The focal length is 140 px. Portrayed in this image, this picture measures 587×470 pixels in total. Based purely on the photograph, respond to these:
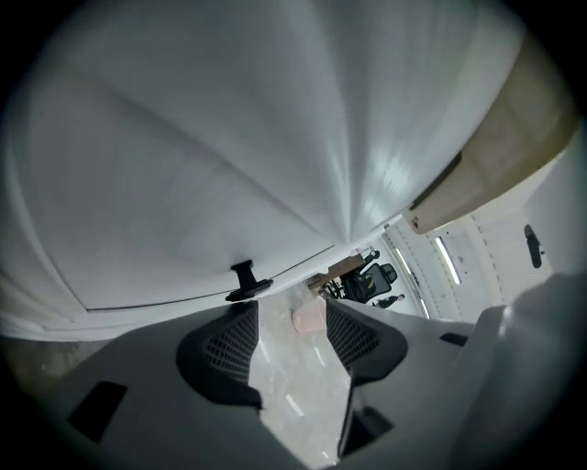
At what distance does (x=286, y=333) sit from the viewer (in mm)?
946

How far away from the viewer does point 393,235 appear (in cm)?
447.6

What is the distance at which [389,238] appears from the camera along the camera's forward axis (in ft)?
15.123

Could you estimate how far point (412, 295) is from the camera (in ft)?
11.792

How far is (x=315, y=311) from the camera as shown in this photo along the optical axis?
3.125ft

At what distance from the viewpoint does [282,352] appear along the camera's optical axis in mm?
806

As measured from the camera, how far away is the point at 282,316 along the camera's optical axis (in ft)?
3.359

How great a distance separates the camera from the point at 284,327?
38.49 inches

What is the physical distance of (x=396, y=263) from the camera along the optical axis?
13.839 feet

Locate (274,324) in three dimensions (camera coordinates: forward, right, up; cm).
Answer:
(91.3, -13.4, -64.8)

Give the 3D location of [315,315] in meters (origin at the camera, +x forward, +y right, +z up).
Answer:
(0.935, 0.169, -0.584)
